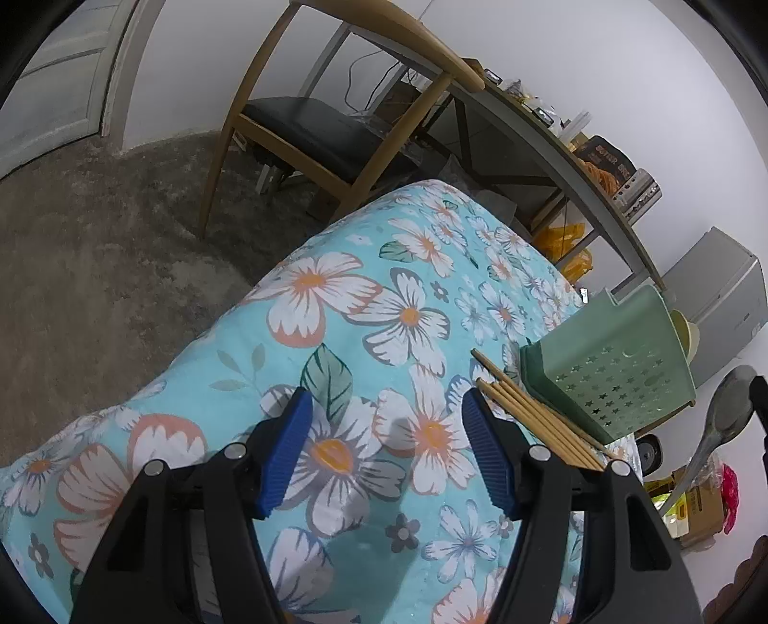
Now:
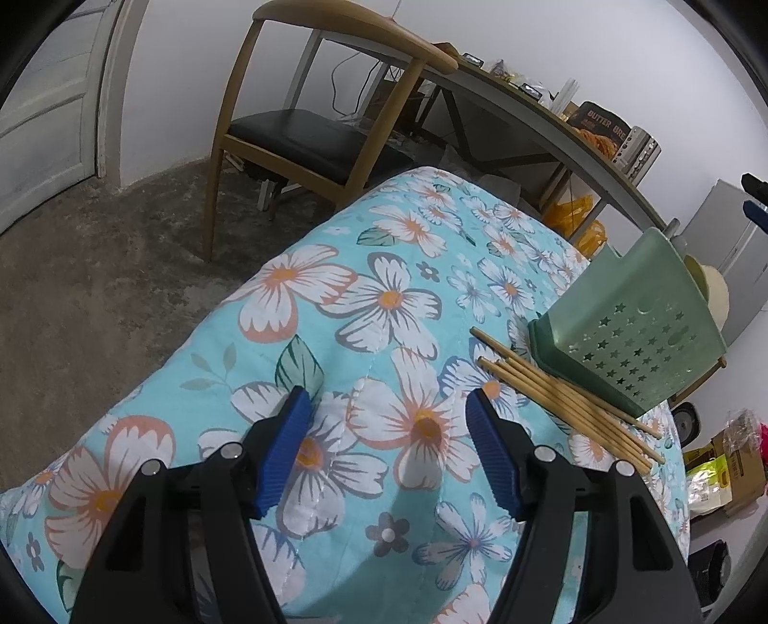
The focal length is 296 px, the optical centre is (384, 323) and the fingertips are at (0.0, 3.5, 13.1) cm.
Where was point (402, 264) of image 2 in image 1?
[419, 282]
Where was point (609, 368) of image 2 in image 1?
[588, 399]
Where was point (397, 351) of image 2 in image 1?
[414, 367]
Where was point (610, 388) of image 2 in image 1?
[586, 416]
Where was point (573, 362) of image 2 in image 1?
[558, 390]
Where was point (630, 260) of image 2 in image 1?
[624, 310]
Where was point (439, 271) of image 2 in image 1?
[448, 292]
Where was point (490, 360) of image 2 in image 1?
[486, 382]
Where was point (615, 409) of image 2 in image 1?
[587, 436]
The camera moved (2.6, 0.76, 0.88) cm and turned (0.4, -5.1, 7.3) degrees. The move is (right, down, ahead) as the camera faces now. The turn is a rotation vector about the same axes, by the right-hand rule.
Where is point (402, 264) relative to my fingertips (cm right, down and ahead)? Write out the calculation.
Match in image 1: (419, 282)
Lens distortion: small
Without the rotation = (419, 282) rotated by (-0.4, 5.1, -7.3) degrees = (440, 278)
Shift in x = 440 − 402 = 38 px
Pixels from centre = 440 − 384 = 56 px
Depth = (focal length × move right − pixels from centre × move ahead) ÷ shift = (296 × 2.6 − 56 × 0.88) ÷ 38 = (769.6 − 49.28) ÷ 38 = 720.32 ÷ 38 = 19.0 cm
Right of the camera = (x − centre x) × depth ÷ focal length = (402 − 384) × 19.0 ÷ 296 = 1.2 cm
Down from the camera = (y − centre y) × depth ÷ focal length = (264 − 323) × 19.0 ÷ 296 = -3.8 cm
Offset = (right, down, depth) − fingertips = (1.2, -3.8, 19.0) − (0.0, 3.5, 13.1) = (1.2, -7.3, 5.9) cm
Between the fingers? no
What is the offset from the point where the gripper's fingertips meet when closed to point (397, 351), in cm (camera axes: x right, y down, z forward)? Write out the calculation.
Match in image 1: (414, 367)
Lens distortion: small
Without the rotation = (414, 367) rotated by (-0.4, 5.1, -7.3) degrees = (447, 364)
Shift in x = 447 − 397 = 50 px
Pixels from centre = 447 − 384 = 63 px
Depth = (focal length × move right − pixels from centre × move ahead) ÷ shift = (296 × 2.6 − 63 × 0.88) ÷ 50 = (769.6 − 55.44) ÷ 50 = 714.16 ÷ 50 = 14.3 cm
Right of the camera = (x − centre x) × depth ÷ focal length = (397 − 384) × 14.3 ÷ 296 = 0.6 cm
Down from the camera = (y − centre y) × depth ÷ focal length = (351 − 323) × 14.3 ÷ 296 = 1.4 cm
Offset = (right, down, depth) − fingertips = (0.6, 1.4, 14.3) − (0.0, 3.5, 13.1) = (0.6, -2.1, 1.2) cm
Between the fingers? no
